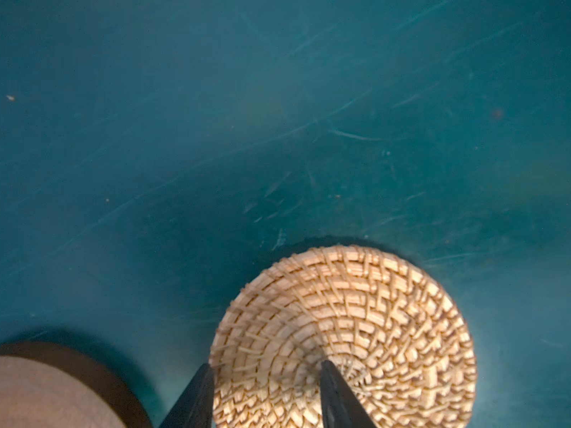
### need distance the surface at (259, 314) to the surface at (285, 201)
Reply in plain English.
Best guess: 1.6 inches.

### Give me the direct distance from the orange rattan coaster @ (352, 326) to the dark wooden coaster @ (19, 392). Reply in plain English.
I'd say 5.4 inches.

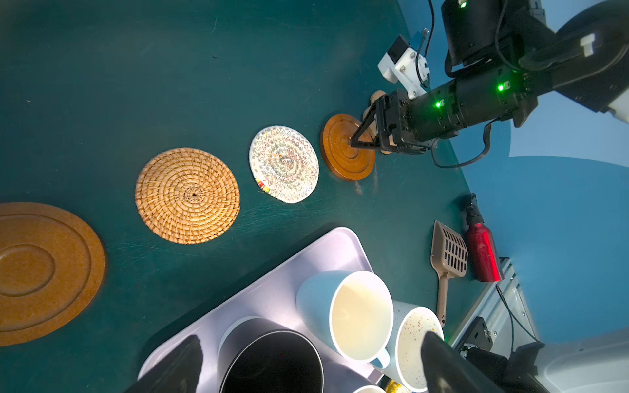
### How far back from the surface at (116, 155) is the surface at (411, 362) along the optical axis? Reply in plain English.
The surface at (411, 362) sits 2.8 inches further back.

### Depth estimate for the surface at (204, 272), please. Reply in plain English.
That's 10.0 inches.

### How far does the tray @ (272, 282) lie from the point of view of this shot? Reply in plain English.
The tray @ (272, 282) sits about 11.2 inches away.

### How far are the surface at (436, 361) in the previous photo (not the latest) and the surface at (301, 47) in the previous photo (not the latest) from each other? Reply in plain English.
Somewhere around 4.6 inches.

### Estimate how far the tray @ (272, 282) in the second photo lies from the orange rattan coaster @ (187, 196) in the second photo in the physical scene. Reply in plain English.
Somewhere around 5.6 inches.

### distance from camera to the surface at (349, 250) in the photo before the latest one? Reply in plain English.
3.5 inches, roughly.

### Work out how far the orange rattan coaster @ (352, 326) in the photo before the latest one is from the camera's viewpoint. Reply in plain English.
It's roughly 3.5 inches from the lens.

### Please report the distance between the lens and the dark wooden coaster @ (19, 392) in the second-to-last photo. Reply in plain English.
3.3 inches, roughly.

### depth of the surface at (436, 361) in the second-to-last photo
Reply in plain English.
Around 3.5 inches.

